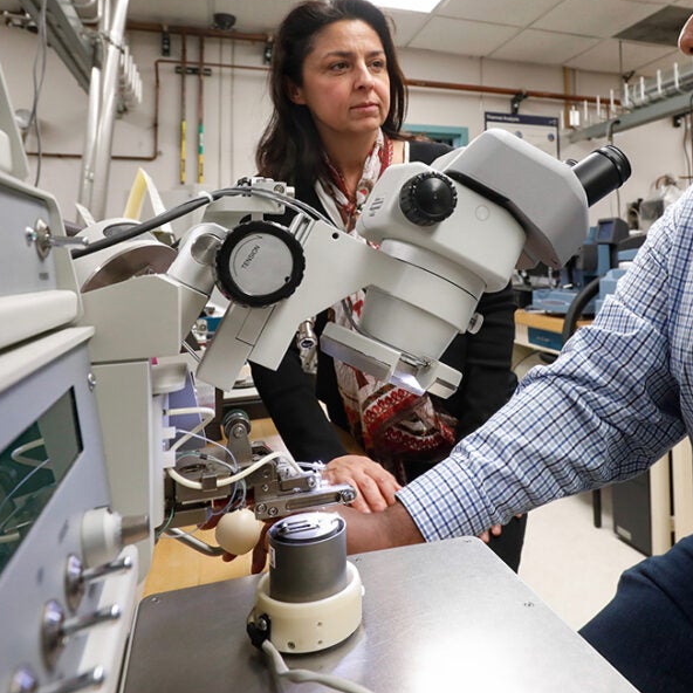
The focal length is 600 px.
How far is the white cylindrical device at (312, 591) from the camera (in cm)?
49.2
